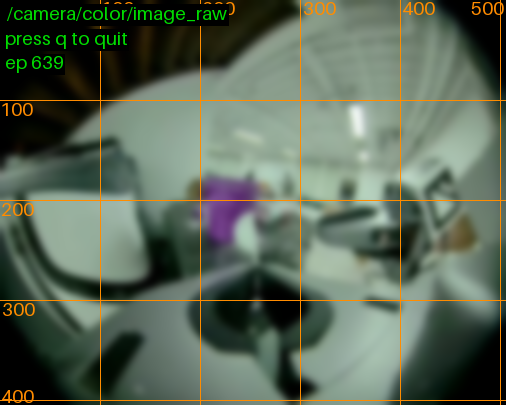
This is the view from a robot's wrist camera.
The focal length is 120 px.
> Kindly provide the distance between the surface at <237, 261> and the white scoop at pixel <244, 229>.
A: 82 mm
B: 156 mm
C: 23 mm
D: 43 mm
B
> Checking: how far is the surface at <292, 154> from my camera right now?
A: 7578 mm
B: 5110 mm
B
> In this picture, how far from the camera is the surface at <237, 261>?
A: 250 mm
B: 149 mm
A
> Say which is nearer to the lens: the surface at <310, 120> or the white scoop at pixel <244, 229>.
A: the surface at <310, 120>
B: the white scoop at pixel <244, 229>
B
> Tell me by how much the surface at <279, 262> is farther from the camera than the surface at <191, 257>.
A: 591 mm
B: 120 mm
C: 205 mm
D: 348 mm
B
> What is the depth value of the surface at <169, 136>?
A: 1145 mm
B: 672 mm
A
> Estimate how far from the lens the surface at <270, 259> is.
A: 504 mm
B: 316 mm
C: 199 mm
B
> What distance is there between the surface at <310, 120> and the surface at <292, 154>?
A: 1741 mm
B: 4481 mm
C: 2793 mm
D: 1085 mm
C
